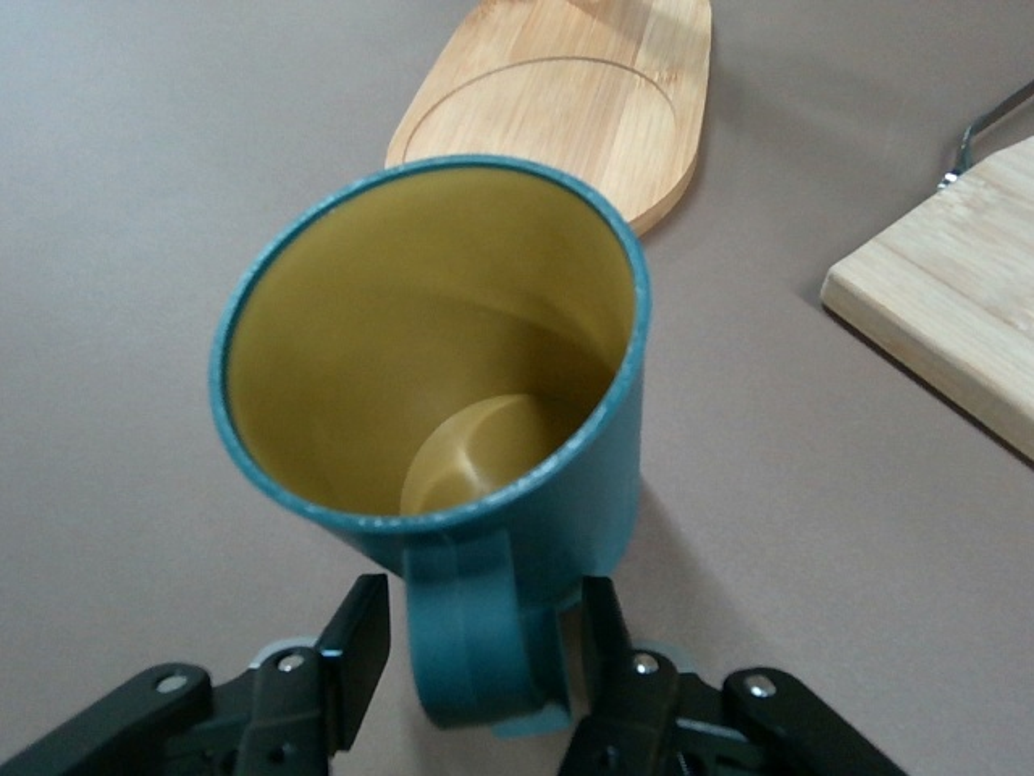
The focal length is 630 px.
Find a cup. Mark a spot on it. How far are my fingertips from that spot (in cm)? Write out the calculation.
Where the fingertips would meet: pixel (482, 631), depth ~ 16.4 cm
Cup: pixel (425, 379), depth ~ 16.2 cm
Ahead = object depth - fingertip depth = 16.2 - 16.4 = -0.2 cm
Right of the fingertips ~ -1.5 cm
Down from the fingertips ~ -6.6 cm
Total distance = sqrt(ahead**2 + right**2 + down**2) = sqrt((-0.2)**2 + (-1.5)**2 + (-6.6)**2) = 6.8 cm
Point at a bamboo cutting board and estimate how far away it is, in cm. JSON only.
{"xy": [587, 88], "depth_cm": 28.6}
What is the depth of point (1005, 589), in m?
0.162
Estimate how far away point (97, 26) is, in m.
0.430
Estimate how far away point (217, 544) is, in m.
0.207
